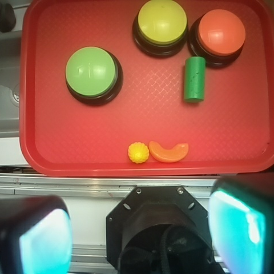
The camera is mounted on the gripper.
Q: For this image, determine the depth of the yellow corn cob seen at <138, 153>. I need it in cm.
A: 25.6 cm
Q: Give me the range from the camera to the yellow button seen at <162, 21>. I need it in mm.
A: 262 mm
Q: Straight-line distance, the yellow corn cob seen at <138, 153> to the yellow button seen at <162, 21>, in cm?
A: 18.9 cm
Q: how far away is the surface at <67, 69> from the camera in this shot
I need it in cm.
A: 25.9 cm
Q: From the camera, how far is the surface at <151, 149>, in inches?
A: 11.0 in
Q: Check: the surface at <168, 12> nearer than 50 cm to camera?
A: yes
